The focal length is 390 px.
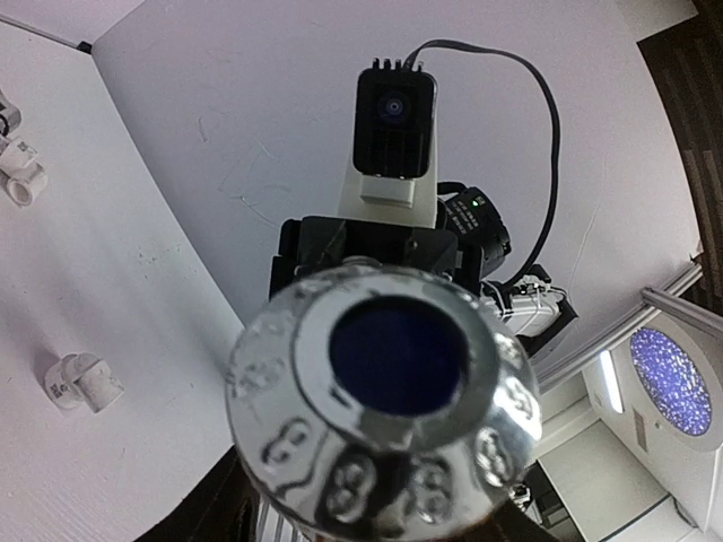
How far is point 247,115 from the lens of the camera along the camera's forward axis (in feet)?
1.970

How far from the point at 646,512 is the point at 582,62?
16.880 ft

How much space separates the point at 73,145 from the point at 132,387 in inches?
12.88

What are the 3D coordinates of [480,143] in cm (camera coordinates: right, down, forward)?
(21.9, -20.5, 61.0)

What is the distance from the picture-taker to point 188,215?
0.619 metres

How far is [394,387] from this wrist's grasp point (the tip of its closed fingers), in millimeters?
59

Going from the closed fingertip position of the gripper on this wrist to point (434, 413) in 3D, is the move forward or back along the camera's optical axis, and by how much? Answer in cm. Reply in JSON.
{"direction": "back", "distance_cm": 4.9}

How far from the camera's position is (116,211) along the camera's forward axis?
44.3 centimetres

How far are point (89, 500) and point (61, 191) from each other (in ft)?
1.070

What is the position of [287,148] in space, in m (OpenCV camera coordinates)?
(-0.107, -0.192, 0.614)

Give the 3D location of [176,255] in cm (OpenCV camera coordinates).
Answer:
(-26.7, -1.3, 54.4)

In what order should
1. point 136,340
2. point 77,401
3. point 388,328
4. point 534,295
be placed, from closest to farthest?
point 388,328, point 77,401, point 136,340, point 534,295

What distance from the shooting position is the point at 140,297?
1.353 ft

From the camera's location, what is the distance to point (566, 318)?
0.420 meters

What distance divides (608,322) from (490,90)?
0.531 metres

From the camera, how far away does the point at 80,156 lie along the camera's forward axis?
1.334 feet

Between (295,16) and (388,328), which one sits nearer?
(388,328)

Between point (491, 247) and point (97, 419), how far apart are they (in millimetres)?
346

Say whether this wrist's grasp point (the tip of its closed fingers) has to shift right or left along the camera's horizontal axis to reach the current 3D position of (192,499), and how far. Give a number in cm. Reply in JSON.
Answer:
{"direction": "left", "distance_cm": 3.1}

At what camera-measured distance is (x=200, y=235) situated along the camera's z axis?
24.71 inches

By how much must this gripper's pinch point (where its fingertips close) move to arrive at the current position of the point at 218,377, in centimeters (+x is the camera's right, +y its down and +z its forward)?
(-18.1, 10.2, 39.1)

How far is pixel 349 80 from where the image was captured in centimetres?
59.1

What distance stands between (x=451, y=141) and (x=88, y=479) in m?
0.649

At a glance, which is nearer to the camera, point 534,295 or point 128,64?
point 534,295

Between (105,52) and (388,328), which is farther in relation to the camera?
(105,52)

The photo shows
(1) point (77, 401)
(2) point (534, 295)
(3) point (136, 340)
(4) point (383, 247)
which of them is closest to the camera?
(4) point (383, 247)

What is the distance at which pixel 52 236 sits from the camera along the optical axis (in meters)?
0.309
